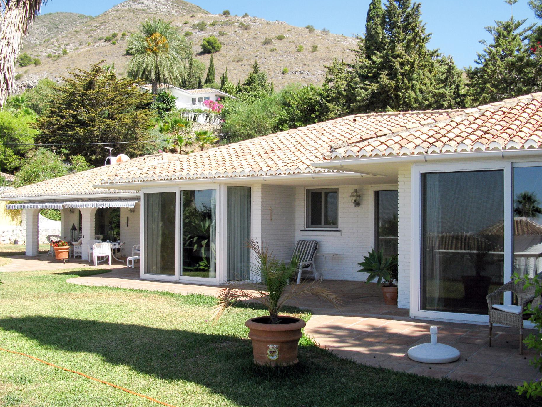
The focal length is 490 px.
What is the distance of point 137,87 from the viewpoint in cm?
4944

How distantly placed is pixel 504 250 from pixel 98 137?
40526 millimetres

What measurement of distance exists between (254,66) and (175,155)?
54.1m

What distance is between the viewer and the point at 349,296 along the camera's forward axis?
40.1 feet

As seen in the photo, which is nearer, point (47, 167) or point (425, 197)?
point (425, 197)

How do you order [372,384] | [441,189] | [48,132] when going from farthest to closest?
[48,132] > [441,189] > [372,384]

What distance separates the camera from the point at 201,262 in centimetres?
1443

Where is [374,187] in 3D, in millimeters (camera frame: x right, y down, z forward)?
(3090, -487, 14866)

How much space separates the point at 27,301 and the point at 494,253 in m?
10.3

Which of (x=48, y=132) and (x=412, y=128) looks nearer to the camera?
(x=412, y=128)

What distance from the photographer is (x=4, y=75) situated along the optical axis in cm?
1105

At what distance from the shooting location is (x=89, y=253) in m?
21.9

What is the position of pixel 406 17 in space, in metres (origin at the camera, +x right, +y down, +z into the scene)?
(8.85, -12.12, 32.17)

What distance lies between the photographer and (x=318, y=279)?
15180 mm

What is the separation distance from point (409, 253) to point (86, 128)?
38.7 metres

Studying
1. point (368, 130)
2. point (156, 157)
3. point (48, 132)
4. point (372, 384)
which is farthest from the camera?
point (48, 132)

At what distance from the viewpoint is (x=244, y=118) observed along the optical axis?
43316 mm

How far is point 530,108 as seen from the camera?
34.3 feet

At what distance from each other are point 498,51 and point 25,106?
180ft

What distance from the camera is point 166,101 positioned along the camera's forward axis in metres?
52.5

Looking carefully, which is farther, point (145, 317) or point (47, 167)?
point (47, 167)

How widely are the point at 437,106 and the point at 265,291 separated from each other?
24.2m

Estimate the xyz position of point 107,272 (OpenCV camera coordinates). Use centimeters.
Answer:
(-594, 251, 1788)
